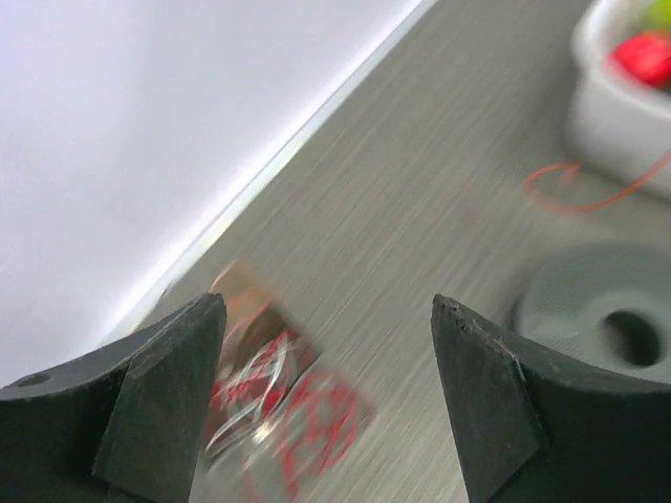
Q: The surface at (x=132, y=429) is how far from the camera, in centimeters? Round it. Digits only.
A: 8
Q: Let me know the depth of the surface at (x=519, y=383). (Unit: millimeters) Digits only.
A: 80
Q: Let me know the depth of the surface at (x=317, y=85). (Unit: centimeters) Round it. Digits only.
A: 64
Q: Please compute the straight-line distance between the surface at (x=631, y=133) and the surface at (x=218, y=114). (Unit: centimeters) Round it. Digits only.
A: 48
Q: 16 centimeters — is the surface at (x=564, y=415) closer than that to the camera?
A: Yes.
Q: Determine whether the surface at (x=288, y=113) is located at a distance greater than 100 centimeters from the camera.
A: No.
